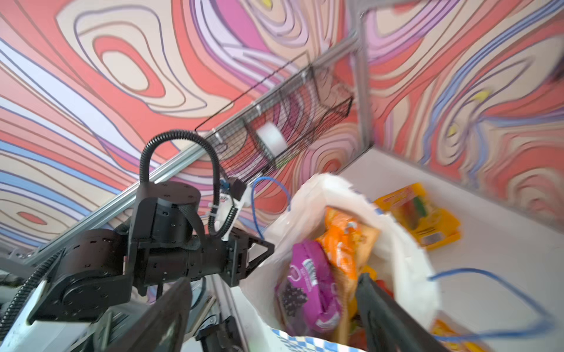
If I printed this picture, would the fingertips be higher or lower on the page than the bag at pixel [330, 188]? In the picture, the fingertips appear lower than the bag at pixel [330, 188].
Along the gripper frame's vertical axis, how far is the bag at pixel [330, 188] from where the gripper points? Move 120mm down.
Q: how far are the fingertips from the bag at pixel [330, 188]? Distance is 340mm.
